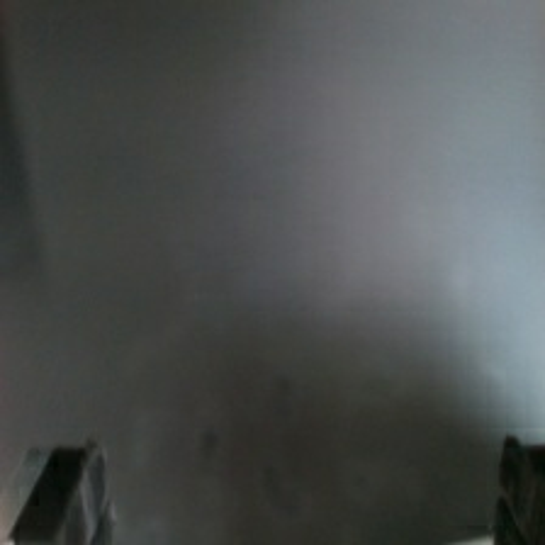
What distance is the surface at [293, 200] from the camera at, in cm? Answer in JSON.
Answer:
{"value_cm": 15.9}
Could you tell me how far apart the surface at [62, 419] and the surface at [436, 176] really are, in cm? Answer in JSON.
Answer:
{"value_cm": 17.3}
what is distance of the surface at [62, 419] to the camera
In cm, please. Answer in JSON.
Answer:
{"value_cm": 17.2}
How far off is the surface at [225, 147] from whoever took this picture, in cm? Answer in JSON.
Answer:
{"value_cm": 15.4}
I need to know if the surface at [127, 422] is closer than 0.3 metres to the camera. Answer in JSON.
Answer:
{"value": true}
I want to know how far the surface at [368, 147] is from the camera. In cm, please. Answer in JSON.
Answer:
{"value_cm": 15.6}
